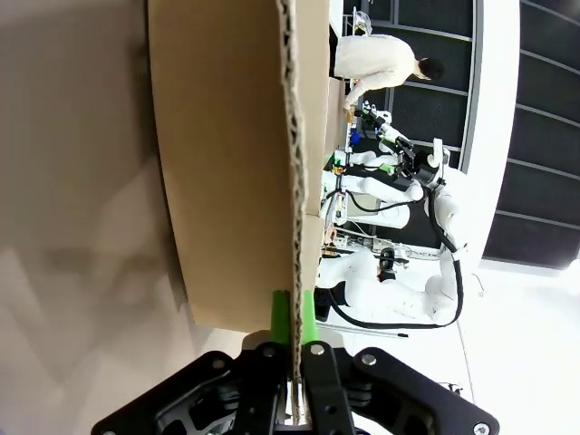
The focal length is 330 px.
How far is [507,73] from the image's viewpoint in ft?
11.771

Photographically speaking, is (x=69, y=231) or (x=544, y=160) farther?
(x=544, y=160)

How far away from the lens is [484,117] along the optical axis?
398.2 centimetres

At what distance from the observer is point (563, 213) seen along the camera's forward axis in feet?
13.867

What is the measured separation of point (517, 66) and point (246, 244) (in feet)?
16.795

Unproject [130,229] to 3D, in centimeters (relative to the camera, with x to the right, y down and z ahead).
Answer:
(-11.3, 0.5, 21.5)

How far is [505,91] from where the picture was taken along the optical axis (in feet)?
12.180

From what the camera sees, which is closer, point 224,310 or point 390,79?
point 224,310

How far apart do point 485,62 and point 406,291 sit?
4.188m

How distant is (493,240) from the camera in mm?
4823

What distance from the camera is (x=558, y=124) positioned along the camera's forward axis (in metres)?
3.689

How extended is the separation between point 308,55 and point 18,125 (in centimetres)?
34.4

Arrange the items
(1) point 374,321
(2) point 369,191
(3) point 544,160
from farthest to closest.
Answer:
(3) point 544,160 > (2) point 369,191 > (1) point 374,321

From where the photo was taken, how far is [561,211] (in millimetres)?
4225

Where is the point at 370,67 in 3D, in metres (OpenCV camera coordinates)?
(0.594, -1.142, 2.190)

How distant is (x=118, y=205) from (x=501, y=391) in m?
3.831

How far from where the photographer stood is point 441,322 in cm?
108.5

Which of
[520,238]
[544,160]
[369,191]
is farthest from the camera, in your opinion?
[520,238]

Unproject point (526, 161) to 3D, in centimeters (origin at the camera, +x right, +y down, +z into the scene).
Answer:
(370.0, -94.6, 412.2)

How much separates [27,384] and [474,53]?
17.225ft

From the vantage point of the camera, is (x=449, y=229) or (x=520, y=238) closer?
(x=449, y=229)

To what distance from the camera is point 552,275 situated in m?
4.482

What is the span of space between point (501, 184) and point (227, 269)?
17.445 ft
